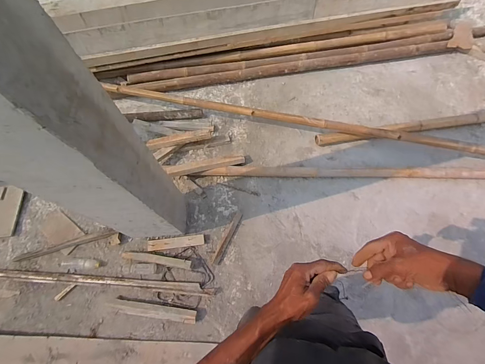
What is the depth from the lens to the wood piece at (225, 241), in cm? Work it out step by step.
Opposite edges: (240, 212), (213, 265)
Physical size across the line of sight: about 32.9 cm
Size in pixels = sqrt((240 - 213)^2 + (265 - 212)^2) = 59 px
Focal length: about 270 px
Depth = focal length * physical size / size in pixels = 270 * 32.9 / 59 = 150.6 cm
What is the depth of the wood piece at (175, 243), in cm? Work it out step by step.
Opposite edges: (147, 246), (204, 239)
Physical size across the line of sight: about 31.3 cm
Size in pixels = sqrt((204 - 147)^2 + (246 - 239)^2) = 57 px
Depth = focal length * physical size / size in pixels = 270 * 31.3 / 57 = 148.3 cm
